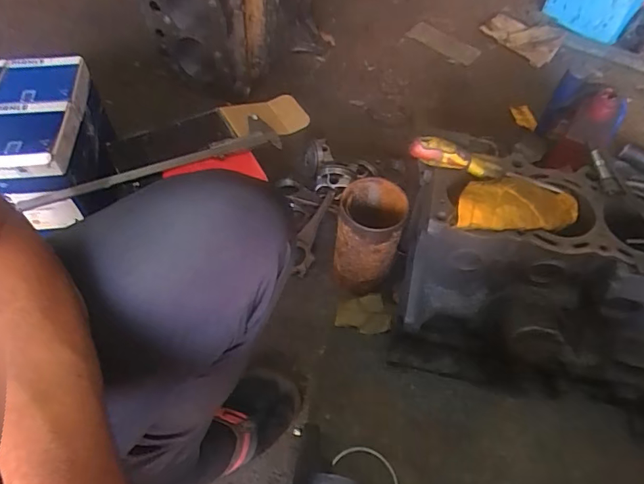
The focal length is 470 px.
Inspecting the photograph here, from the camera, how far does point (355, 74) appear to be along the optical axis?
1.170 meters

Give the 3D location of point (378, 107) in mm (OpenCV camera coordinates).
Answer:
(132, -311, 1097)

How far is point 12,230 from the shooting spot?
0.320 metres

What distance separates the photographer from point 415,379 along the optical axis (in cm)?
72.3

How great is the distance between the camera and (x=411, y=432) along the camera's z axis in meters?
0.679

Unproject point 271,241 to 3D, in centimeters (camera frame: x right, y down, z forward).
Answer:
(-3.8, -0.1, 35.4)

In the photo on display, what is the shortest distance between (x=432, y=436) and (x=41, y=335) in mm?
557

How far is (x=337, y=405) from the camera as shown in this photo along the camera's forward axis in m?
0.707

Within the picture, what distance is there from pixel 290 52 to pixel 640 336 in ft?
3.109

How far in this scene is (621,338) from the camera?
0.638 metres

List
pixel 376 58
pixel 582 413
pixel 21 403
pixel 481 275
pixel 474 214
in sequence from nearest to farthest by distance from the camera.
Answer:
pixel 21 403
pixel 474 214
pixel 481 275
pixel 582 413
pixel 376 58

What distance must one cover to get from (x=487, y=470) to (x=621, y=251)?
34.8cm

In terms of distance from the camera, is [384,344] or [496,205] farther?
[384,344]

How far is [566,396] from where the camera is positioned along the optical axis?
71.1 centimetres

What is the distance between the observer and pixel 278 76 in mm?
1142

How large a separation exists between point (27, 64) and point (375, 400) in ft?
2.586

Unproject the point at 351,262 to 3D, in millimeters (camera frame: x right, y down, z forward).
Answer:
(46, 31, 730)

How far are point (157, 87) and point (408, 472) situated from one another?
1.008 metres

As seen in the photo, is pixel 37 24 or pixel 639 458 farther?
pixel 37 24

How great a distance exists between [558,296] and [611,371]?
0.545 ft

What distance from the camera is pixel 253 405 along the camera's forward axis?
670 millimetres

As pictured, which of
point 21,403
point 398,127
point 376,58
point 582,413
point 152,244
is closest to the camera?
point 21,403
